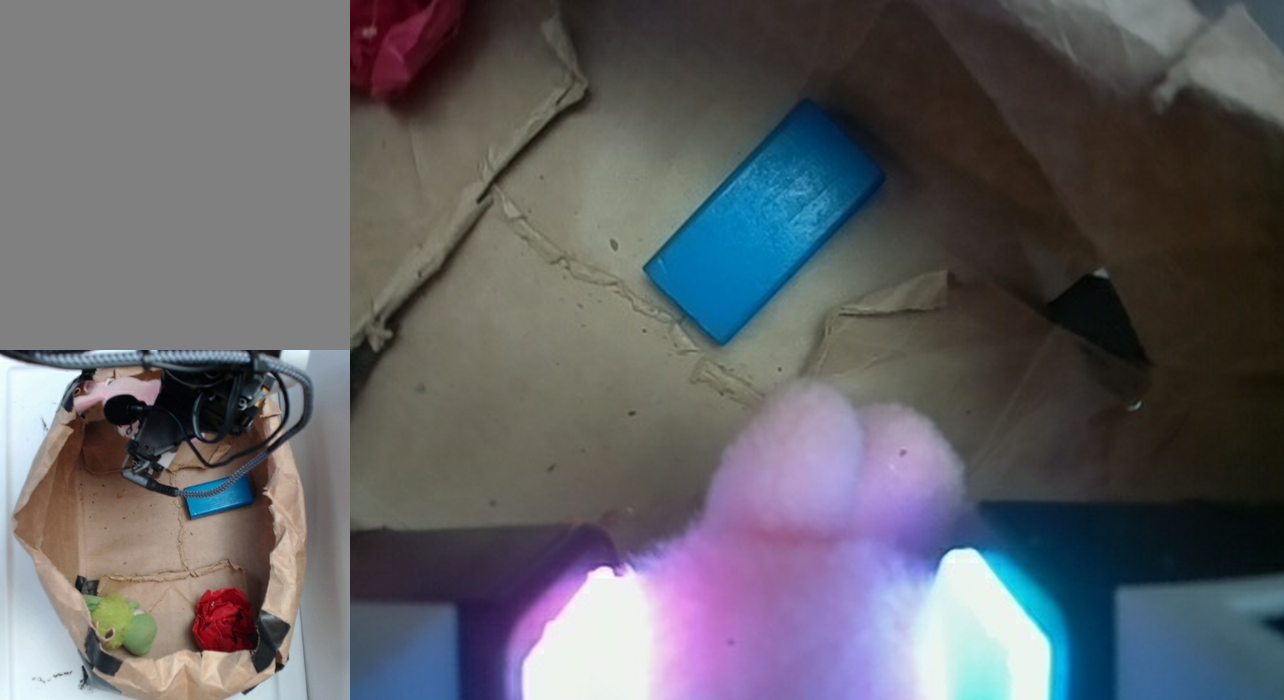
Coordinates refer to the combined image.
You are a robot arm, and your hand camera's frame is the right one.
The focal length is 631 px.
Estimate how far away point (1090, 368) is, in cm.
17.6
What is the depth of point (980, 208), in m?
0.184
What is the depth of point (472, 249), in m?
0.190
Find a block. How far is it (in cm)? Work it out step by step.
Location: (764, 219)
Edges: (678, 309), (849, 136)
Size in pixels = sqrt((849 - 678)^2 + (309 - 136)^2) = 243 px
Real size: about 7.0 cm
Depth = focal length * real size / size in pixels = 631 * 7.0 / 243 = 18.2 cm
